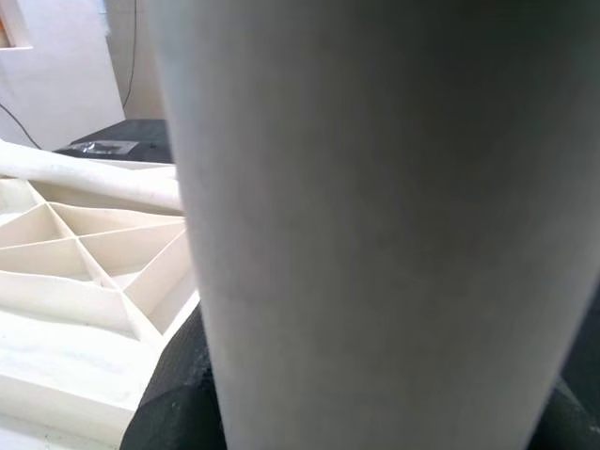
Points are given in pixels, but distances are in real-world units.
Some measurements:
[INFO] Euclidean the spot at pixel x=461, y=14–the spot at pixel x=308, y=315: 37 millimetres
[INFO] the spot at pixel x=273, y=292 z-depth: 50 millimetres
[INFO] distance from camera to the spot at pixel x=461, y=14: 35 millimetres
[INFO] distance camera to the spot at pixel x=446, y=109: 38 millimetres
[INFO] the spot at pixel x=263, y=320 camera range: 53 millimetres
